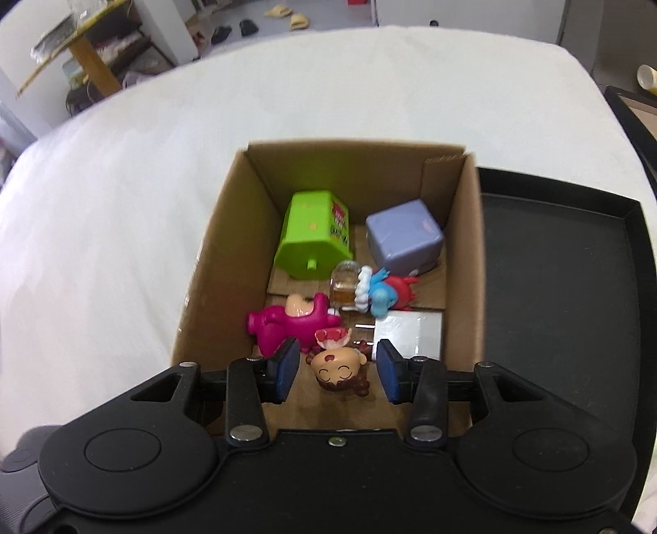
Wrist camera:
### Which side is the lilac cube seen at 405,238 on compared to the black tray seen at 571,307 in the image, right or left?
left

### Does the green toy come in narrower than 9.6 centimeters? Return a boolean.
true

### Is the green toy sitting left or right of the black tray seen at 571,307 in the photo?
left

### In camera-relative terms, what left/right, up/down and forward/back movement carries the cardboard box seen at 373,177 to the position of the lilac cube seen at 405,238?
right 2.0 centimeters; down 4.3 centimeters; back 0.5 centimeters

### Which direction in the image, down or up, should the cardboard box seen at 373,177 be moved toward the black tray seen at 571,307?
down

